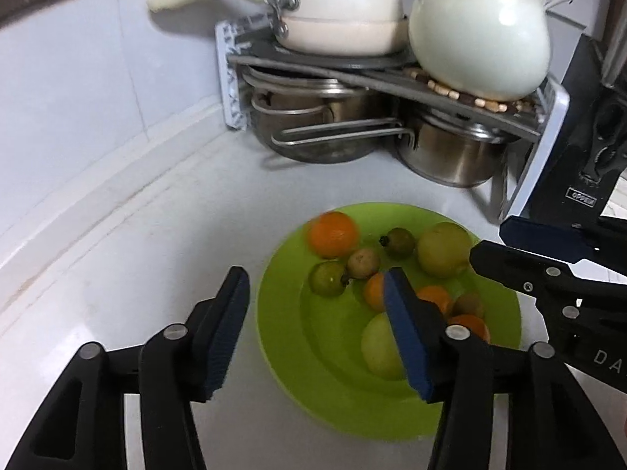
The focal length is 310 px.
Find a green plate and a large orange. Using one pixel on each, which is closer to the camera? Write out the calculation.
Green plate: pixel (309, 335), depth ≈ 21.5 cm
Large orange: pixel (332, 233), depth ≈ 26.2 cm
Depths: 21.5 < 26.2
Closer to the camera: green plate
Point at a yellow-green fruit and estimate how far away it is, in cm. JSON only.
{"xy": [379, 349], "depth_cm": 17.7}
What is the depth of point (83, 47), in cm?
22.2
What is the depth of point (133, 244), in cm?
28.4
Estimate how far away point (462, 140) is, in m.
0.317
